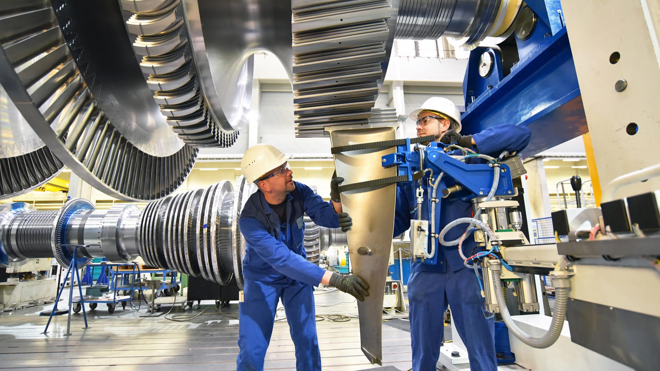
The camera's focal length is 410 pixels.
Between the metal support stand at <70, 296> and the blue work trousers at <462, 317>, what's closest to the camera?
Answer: The closer one is the blue work trousers.
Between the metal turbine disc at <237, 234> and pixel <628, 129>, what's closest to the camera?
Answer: The closer one is pixel <628, 129>.
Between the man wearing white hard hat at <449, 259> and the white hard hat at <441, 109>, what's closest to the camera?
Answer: The closer one is the man wearing white hard hat.
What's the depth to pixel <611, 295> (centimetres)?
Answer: It's roughly 103.1 centimetres from the lens.
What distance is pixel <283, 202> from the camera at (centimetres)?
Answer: I'd say 249.6 centimetres.
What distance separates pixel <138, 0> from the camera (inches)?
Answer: 59.0 inches or so.
